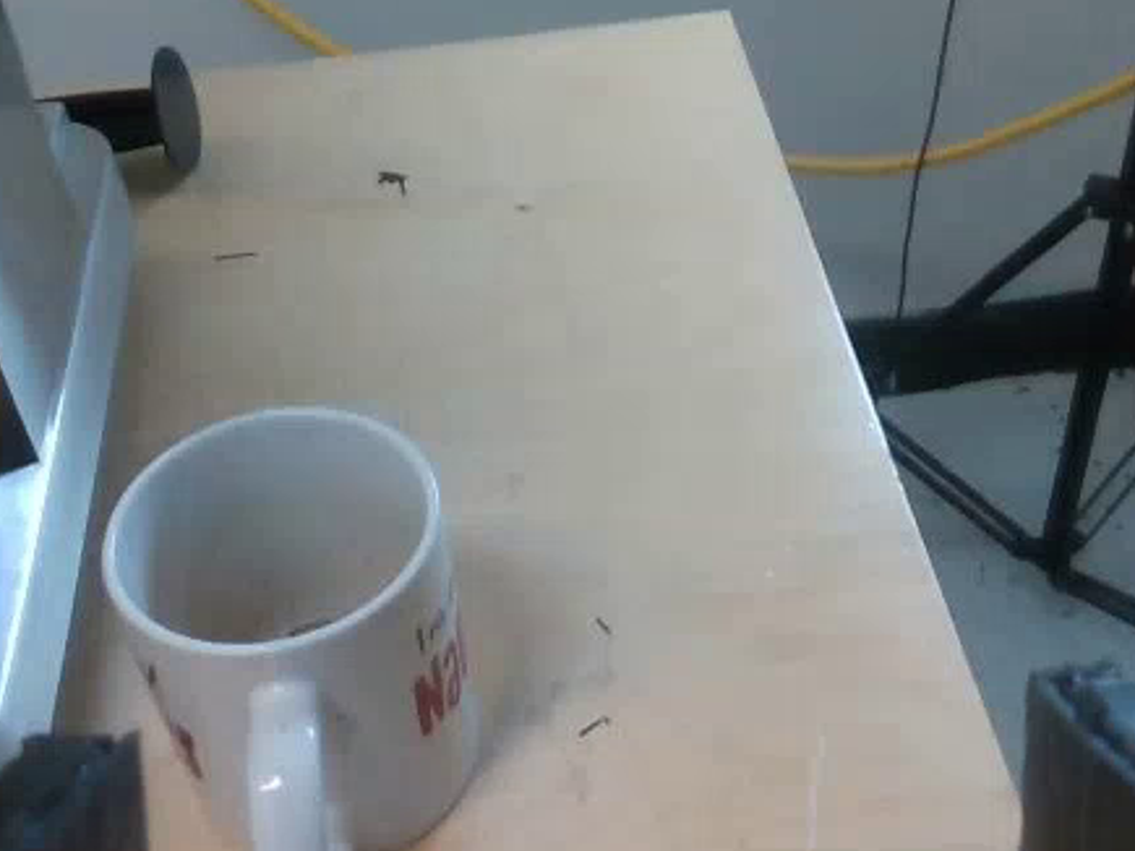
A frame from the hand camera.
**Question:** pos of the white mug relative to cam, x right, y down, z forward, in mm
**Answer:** (-75, 31, 443)

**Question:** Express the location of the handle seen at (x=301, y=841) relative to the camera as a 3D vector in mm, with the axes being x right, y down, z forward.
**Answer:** (-54, 84, 350)

